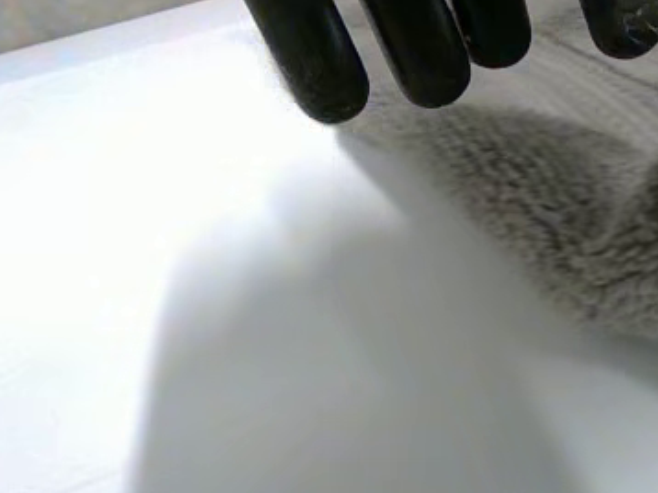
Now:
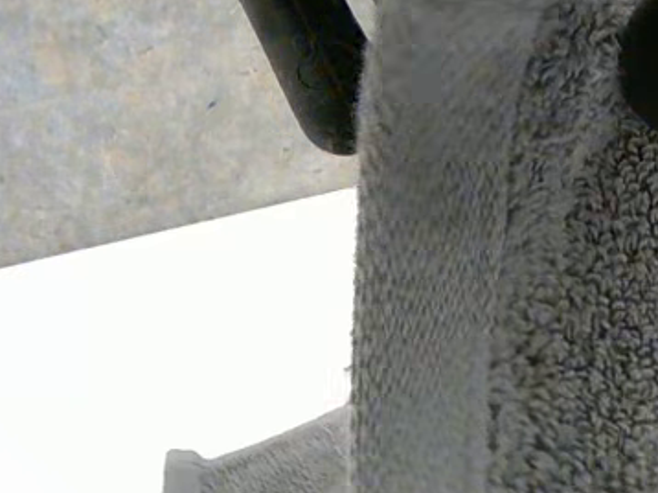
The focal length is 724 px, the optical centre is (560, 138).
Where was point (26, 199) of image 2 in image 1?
out of view
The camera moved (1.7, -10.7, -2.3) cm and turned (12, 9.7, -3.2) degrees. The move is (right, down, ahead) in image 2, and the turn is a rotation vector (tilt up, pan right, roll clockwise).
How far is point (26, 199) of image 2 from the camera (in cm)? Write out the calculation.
Same point in image 1: out of view, so can't triangulate
Depth ≈ 56.0 cm
